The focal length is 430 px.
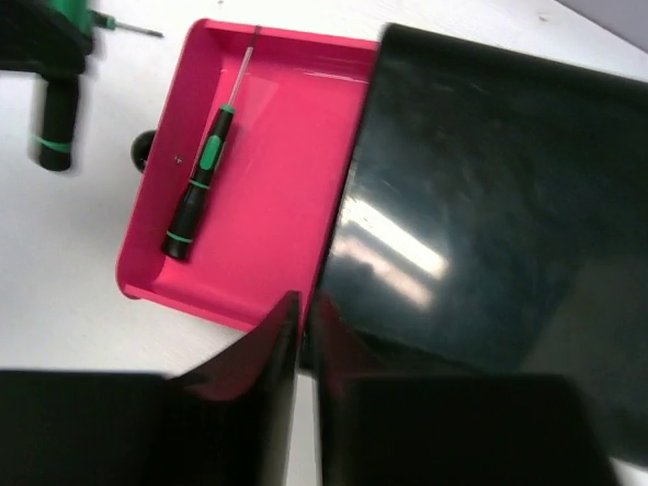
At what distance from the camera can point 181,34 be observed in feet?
1.36

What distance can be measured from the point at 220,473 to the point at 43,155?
0.17 meters

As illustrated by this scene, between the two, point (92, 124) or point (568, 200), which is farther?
point (92, 124)

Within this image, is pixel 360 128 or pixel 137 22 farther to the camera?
pixel 137 22

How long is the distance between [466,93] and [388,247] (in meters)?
0.08

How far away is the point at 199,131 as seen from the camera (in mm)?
277

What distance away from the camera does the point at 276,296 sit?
259 mm

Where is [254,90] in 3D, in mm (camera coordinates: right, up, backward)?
(-45, 100, -283)

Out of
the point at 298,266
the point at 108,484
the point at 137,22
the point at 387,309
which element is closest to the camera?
the point at 108,484

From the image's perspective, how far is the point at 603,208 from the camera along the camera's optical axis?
0.653 ft

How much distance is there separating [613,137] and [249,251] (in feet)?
0.67

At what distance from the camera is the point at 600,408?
0.105 ft

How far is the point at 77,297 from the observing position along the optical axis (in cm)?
39.4

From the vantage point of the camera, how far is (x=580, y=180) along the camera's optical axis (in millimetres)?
201

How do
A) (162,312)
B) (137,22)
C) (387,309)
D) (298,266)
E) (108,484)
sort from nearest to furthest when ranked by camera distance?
(108,484)
(387,309)
(298,266)
(162,312)
(137,22)

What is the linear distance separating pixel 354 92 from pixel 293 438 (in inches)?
11.33

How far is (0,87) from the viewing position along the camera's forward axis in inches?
16.46

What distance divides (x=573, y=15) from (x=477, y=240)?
329mm

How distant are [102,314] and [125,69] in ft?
0.77

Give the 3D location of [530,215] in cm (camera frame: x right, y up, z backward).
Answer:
(9.7, 1.3, -20.1)

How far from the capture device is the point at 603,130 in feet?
0.67

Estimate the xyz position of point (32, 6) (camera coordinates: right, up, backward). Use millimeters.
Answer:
(-98, 79, -144)
